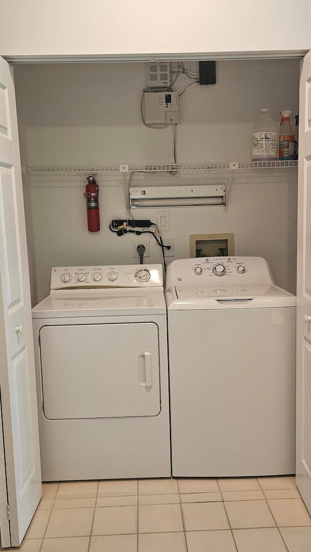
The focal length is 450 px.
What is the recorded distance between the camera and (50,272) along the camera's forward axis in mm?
2906

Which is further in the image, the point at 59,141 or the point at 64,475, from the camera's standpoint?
the point at 59,141

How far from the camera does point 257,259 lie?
269cm

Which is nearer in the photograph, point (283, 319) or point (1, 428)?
point (1, 428)

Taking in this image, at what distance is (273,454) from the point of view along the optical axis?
89.2 inches

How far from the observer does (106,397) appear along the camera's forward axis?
2.23 m

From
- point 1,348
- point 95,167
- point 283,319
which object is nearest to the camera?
point 1,348

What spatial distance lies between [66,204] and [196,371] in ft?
4.40

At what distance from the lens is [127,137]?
280cm

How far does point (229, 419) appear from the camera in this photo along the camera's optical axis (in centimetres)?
224

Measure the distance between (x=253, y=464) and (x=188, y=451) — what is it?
1.09 feet

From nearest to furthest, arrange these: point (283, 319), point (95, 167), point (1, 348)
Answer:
point (1, 348)
point (283, 319)
point (95, 167)

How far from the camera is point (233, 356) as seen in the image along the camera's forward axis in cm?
220

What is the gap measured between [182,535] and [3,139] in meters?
1.78

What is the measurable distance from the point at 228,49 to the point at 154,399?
63.2 inches

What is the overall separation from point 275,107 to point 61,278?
166cm

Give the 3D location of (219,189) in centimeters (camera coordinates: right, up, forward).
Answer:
(39, 54, 281)

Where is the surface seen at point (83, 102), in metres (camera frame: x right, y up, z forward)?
(-0.44, 1.05, 2.76)

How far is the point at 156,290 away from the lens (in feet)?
8.50

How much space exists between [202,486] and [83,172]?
1880 mm

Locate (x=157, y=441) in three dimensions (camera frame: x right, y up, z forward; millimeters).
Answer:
(11, -820, 2258)

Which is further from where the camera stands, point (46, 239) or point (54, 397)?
point (46, 239)

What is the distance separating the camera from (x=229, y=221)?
2.88m
